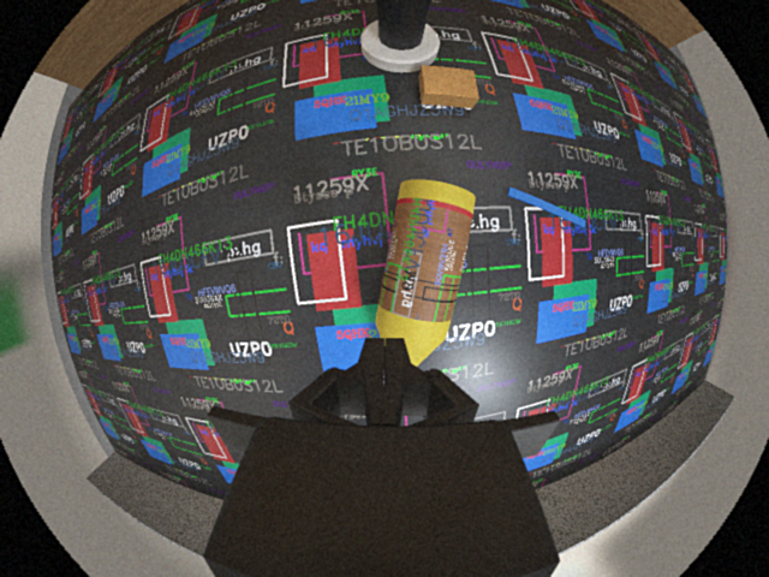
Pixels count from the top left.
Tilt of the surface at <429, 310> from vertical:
80°
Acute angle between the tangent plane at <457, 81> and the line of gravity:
90°
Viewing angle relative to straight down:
10°
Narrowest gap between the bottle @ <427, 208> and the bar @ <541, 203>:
5.9 cm
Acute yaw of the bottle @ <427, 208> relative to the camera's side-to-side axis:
80°
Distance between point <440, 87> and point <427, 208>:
14.5 cm
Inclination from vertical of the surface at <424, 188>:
62°
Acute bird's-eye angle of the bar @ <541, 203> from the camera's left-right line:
12°
